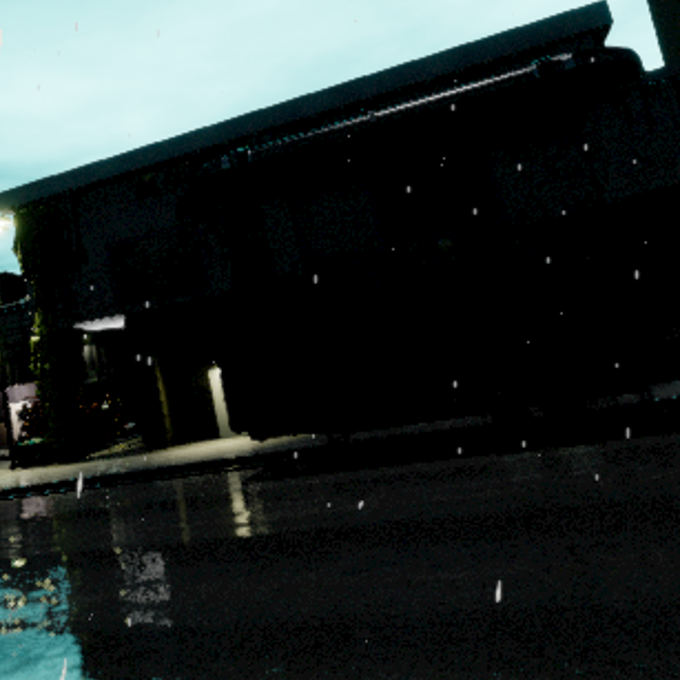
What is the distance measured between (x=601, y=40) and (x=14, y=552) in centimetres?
2146

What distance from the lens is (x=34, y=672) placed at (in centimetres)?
799

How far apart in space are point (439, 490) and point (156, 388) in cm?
1399

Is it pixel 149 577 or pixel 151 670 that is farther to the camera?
pixel 149 577

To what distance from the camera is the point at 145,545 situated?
508 inches

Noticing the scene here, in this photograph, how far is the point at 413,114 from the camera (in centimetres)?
2166

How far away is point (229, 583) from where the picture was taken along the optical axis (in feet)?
33.3

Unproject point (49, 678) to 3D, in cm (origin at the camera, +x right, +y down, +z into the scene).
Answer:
(-316, 356, 777)

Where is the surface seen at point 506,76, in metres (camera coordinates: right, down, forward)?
(4.67, -7.81, 21.20)

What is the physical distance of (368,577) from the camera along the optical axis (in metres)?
9.69

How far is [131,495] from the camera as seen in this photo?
18413 millimetres

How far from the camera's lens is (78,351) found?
28.4m

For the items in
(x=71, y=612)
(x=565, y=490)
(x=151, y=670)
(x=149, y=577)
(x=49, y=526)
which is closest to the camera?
(x=151, y=670)

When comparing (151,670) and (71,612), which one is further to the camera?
(71,612)

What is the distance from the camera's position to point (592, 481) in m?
12.8

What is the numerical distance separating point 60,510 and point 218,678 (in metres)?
12.1

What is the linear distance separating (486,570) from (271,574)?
281 centimetres

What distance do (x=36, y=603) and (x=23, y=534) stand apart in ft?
18.7

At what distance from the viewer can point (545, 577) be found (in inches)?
352

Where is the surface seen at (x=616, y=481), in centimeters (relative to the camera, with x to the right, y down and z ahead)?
(403, 202, 1261)

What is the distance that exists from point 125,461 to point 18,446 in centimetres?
595

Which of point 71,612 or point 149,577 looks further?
point 149,577

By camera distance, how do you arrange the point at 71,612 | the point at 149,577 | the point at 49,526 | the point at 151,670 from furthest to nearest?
the point at 49,526 → the point at 149,577 → the point at 71,612 → the point at 151,670
